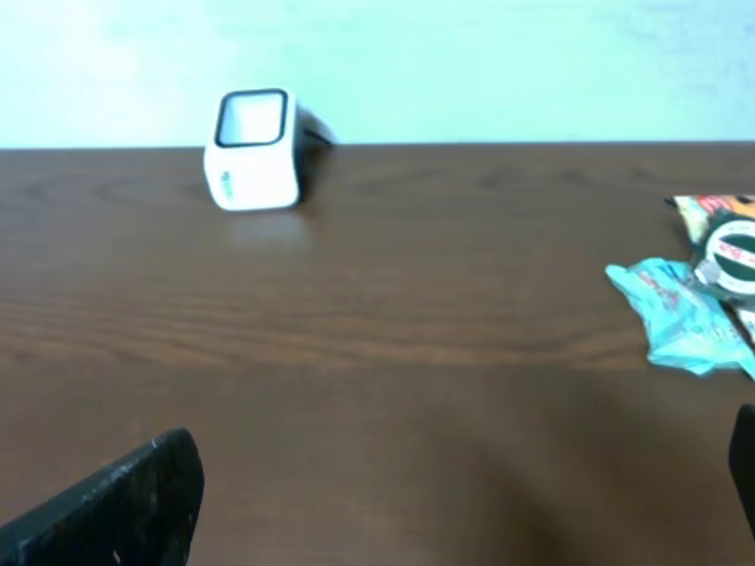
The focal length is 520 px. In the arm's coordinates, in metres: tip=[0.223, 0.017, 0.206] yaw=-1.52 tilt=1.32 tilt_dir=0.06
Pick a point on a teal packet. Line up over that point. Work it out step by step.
Teal packet: pixel (698, 342)
Where the gripper would land: below the picture
Offset right in the picture ~ 0.164 m
Offset up in the picture ~ 0.197 m
Picture right, in the arm's axes = (cos(yaw), sin(yaw)) = (cos(-1.52), sin(-1.52)) = (0.051, -0.999)
Picture up, in the arm's axes = (-sin(yaw), cos(yaw)) = (0.999, 0.051)
Move = offset right * picture right + offset up * picture up = 0.164 * (0.051, -0.999) + 0.197 * (0.999, 0.051) = (0.205, -0.154) m
Target = tip + move = (0.223, 0.017) + (0.205, -0.154) = (0.428, -0.137) m
Length of the move = sqrt(0.205**2 + (-0.154)**2) = 0.256 m
Lined up before the move (within 0.02 m)? 0.256 >= 0.02, so no
